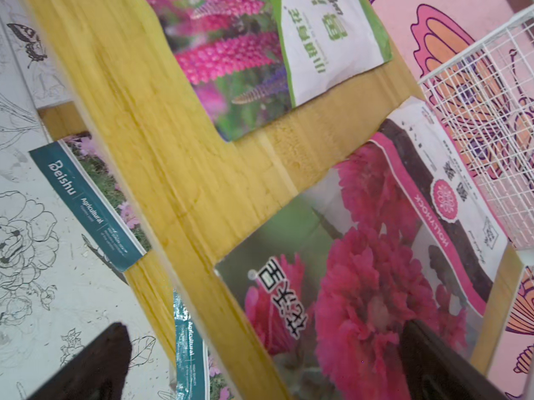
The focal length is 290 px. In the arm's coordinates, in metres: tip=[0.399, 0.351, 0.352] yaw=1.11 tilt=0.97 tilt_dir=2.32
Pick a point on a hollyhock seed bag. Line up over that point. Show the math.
Hollyhock seed bag: at (373, 278)
Spot straight below the gripper: (259, 338)
Offset right in the image ~ 0.056 m
Offset up in the image ~ 0.021 m
Image right, in the arm's axes = (cos(yaw), sin(yaw)) = (cos(1.11), sin(1.11)) = (0.445, 0.896)
Image up, in the arm's axes = (-sin(yaw), cos(yaw)) = (-0.896, 0.445)
Move = offset right * image right + offset up * image up = 0.056 * (0.445, 0.896) + 0.021 * (-0.896, 0.445) = (0.006, 0.060) m
New position = tip + move = (0.399, 0.351) + (0.006, 0.060) = (0.405, 0.411) m
Distance to move = sqrt(0.006**2 + 0.060**2) = 0.060 m
Already lined up (within 0.02 m)? 0.060 >= 0.02, so no
